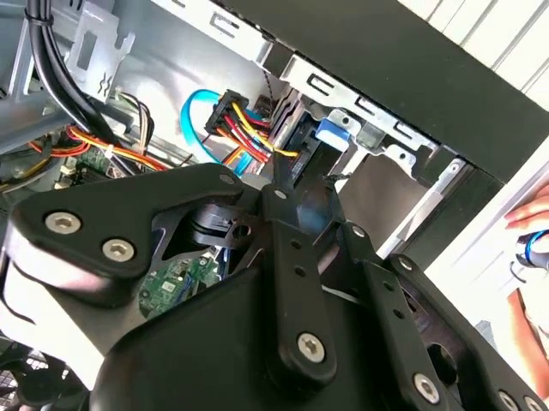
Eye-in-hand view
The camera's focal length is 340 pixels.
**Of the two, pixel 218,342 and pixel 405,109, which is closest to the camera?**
Pixel 218,342

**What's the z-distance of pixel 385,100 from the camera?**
14.7cm

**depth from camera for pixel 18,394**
30.7cm

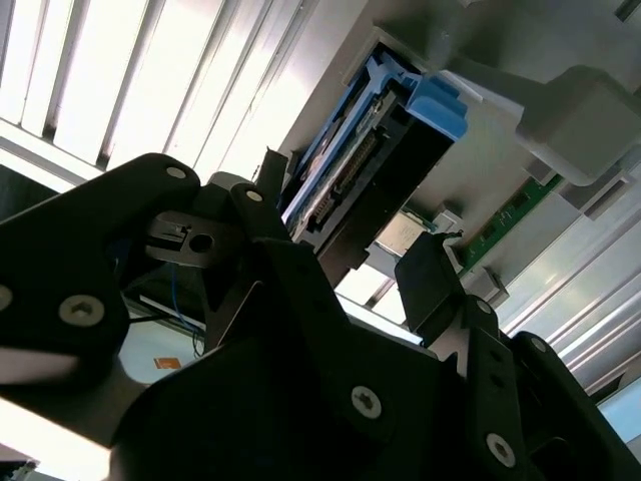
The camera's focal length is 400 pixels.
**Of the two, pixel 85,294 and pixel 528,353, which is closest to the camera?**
Pixel 85,294

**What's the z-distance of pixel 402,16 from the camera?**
22.8cm

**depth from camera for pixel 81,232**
7.3cm

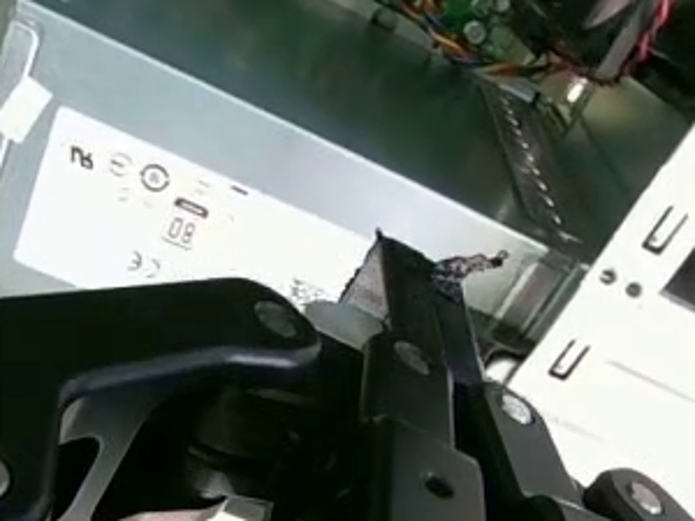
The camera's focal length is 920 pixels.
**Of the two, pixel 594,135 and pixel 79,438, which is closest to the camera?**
Pixel 79,438

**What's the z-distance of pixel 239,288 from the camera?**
11.6cm

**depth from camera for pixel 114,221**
22.0cm

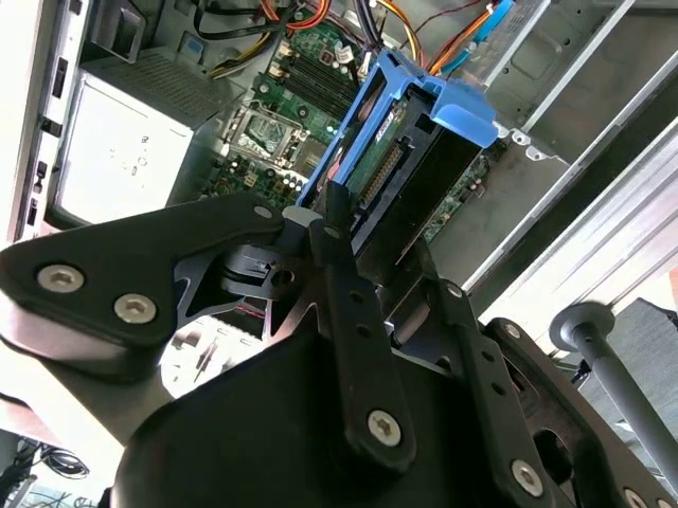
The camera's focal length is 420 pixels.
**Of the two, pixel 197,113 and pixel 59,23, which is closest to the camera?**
Pixel 59,23

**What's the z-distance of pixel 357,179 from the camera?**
14.5cm

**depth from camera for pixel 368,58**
34.8cm

